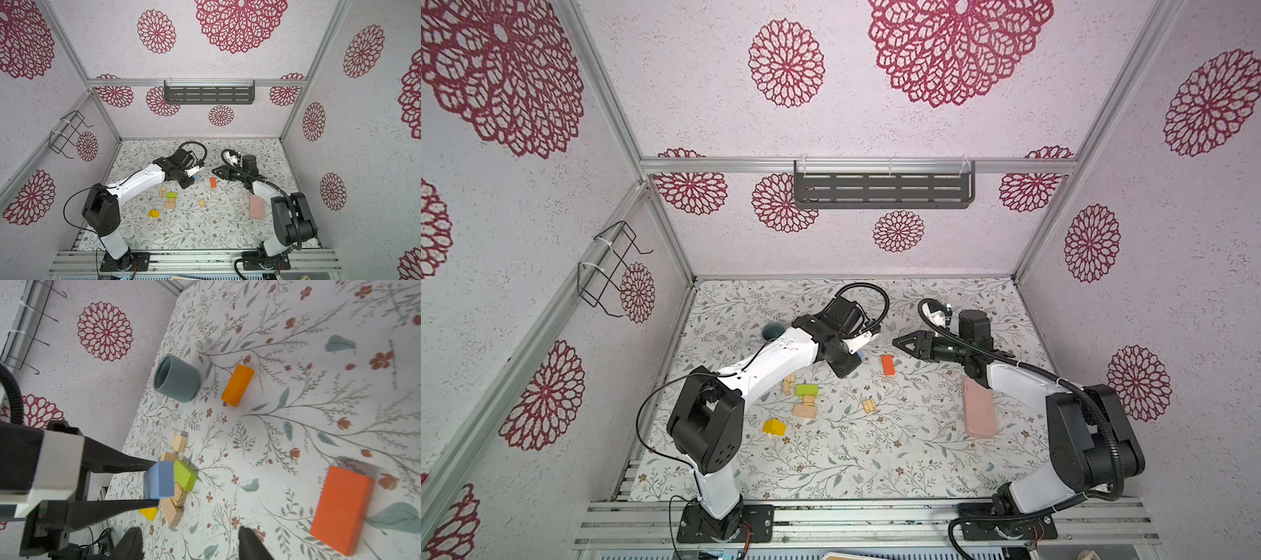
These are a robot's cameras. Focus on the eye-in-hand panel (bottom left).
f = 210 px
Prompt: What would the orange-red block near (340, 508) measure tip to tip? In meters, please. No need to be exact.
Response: 0.06 m

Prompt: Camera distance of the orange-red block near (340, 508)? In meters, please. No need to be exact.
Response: 0.17 m

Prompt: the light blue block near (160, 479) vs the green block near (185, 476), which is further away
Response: The green block

